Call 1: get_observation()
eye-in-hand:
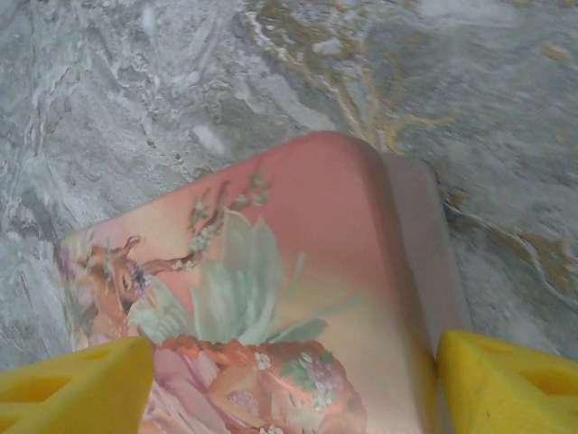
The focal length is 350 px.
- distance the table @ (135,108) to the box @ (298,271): 9.2 inches.
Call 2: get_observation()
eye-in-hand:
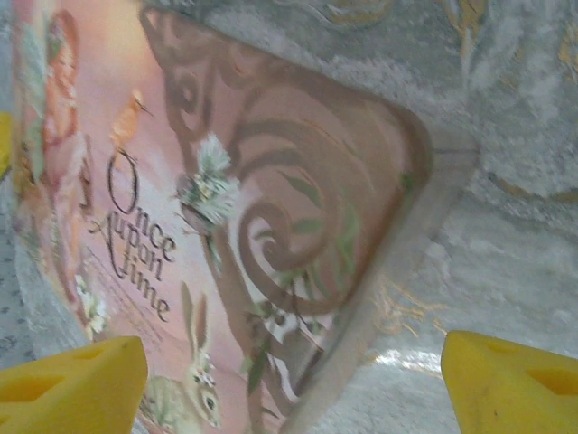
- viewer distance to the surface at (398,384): 6.9 inches.
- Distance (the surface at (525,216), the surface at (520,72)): 2.1 inches.
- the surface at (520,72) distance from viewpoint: 5.0 inches.
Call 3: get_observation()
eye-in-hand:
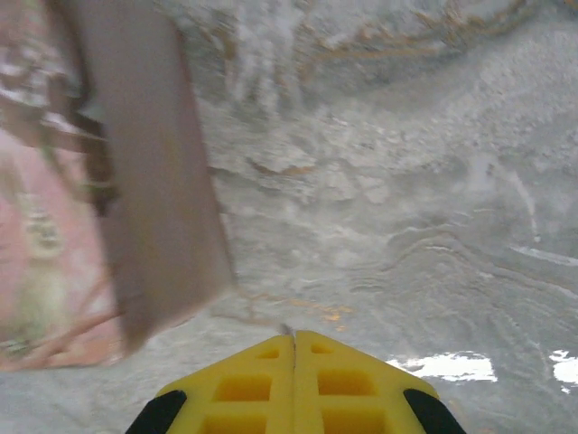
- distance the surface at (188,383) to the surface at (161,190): 4.7 inches.
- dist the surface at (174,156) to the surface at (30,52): 2.8 inches.
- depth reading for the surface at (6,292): 6.3 inches.
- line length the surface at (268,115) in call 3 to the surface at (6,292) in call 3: 6.0 inches.
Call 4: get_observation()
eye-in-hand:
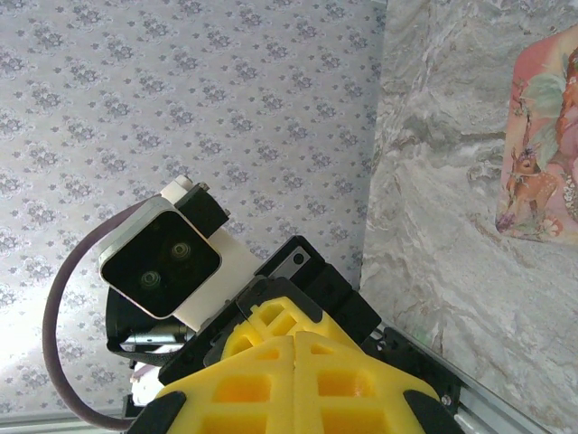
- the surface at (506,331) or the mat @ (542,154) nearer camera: The mat @ (542,154).
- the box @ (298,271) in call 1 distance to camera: 4.0 inches.
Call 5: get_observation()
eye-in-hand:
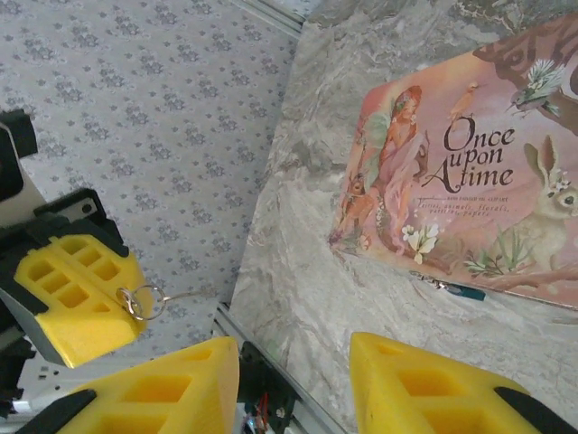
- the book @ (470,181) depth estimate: 9.9 inches.
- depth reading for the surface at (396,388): 2.5 inches.
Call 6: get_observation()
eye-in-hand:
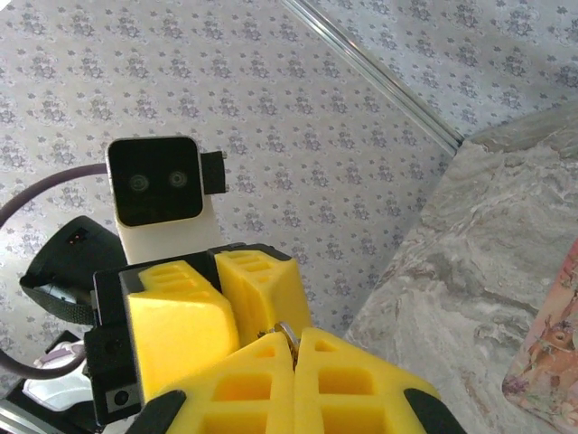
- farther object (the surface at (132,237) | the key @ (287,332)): The surface at (132,237).
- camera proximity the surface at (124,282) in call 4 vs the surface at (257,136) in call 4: The surface at (124,282) in call 4.
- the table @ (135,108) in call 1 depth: 10.8 inches.
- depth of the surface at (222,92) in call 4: 29.6 inches.
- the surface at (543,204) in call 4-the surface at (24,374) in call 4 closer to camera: The surface at (543,204) in call 4.
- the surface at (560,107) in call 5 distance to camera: 8.2 inches.
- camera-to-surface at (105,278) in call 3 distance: 5.3 inches.
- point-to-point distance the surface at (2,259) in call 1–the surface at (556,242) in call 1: 23.6 inches.
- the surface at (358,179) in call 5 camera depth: 14.1 inches.
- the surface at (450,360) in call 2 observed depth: 3.6 inches.
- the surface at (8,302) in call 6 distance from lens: 25.2 inches.
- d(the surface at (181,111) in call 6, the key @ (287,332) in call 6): 28.5 inches.
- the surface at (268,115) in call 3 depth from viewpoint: 7.5 inches.
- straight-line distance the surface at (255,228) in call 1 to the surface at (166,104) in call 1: 7.3 inches.
